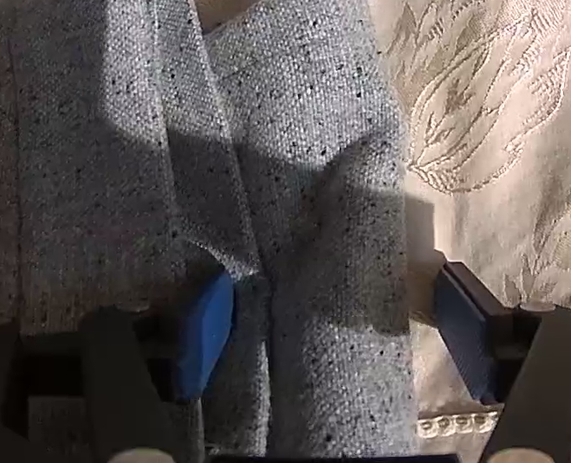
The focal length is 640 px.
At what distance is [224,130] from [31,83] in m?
0.05

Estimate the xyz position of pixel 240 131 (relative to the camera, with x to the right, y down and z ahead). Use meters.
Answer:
(-0.010, -0.022, 0.141)

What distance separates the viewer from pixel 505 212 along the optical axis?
0.481ft

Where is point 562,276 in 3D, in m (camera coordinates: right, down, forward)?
(0.063, 0.012, 0.140)

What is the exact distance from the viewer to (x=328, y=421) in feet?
0.42

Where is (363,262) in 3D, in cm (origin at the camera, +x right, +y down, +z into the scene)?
(1.6, 0.7, 13.4)

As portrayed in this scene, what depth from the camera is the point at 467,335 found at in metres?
0.11

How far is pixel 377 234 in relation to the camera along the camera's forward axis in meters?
0.14

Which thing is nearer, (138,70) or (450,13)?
(138,70)

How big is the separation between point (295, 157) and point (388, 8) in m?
0.06

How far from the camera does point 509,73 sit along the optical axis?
0.15 m

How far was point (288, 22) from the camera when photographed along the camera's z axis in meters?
0.14

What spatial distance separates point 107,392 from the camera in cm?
7.3

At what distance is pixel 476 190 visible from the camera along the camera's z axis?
0.15m

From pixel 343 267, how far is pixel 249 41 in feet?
0.18

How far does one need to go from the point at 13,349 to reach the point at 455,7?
135 mm

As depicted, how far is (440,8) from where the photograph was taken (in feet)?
0.52

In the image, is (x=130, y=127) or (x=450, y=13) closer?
(x=130, y=127)

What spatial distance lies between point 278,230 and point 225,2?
0.265ft
